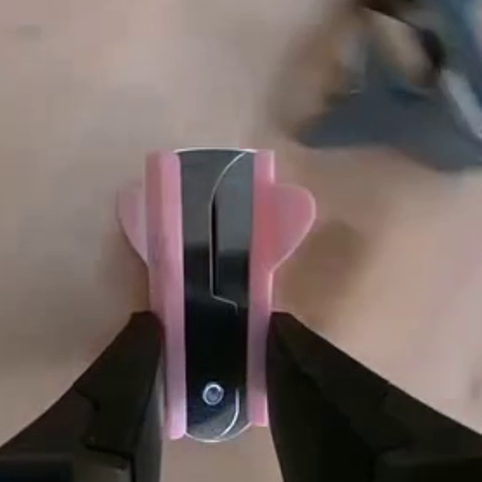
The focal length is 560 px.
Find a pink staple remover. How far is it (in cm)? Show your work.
Position in the image: (215, 222)
Endpoints: (216, 149), (216, 441)
Size in pixels = 441 - 149 = 292 px
Real size ≈ 5.4 cm
Depth = focal length · real size / size in pixels = 560 · 5.4 / 292 = 10.4 cm
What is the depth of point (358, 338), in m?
0.13
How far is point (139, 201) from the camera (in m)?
0.11
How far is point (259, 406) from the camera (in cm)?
10.5
